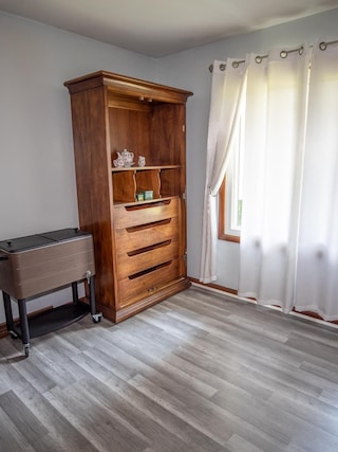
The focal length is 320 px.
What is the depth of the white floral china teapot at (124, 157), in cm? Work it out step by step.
Edges: (112, 161), (134, 161)
Physical span ≈ 19.4 cm
Apparent span = 134 - 112 = 22 px
Depth = focal length · physical span / apparent span = 320 · 19.4 / 22 = 282.2 cm
